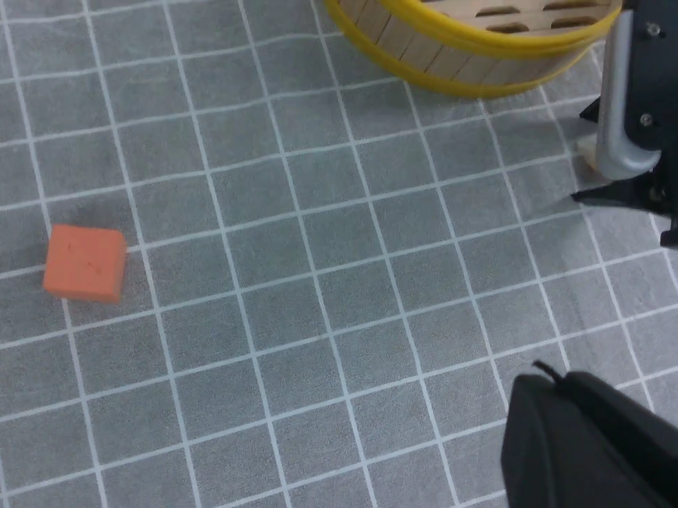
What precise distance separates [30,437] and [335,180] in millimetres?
241

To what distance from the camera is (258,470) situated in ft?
1.22

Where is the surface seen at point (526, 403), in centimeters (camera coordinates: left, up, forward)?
(-3.1, -2.5, 10.7)

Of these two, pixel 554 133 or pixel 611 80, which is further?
pixel 554 133

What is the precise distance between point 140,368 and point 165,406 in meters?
0.03

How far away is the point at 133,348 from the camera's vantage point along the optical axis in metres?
0.37

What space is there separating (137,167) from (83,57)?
0.08 m

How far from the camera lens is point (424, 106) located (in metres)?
0.46

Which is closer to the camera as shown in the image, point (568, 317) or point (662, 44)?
point (662, 44)

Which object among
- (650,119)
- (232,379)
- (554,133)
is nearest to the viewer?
(650,119)

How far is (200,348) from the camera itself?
38.0 centimetres

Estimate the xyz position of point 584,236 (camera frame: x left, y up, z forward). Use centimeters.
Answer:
(-17.2, 1.2, 45.9)

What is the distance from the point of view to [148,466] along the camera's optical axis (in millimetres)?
358

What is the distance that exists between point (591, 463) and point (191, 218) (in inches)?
13.25

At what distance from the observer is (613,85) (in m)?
0.32

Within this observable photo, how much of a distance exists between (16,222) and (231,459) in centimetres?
19.0

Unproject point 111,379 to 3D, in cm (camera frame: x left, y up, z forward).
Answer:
(13.2, -7.3, 36.4)

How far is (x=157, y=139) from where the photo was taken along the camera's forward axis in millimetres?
404

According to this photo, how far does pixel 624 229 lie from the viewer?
0.47 m

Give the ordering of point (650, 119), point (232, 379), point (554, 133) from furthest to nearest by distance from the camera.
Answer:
point (554, 133) > point (232, 379) > point (650, 119)

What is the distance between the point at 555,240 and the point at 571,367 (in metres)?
0.09

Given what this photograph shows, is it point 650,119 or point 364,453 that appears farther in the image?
point 364,453

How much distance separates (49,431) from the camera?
1.148ft
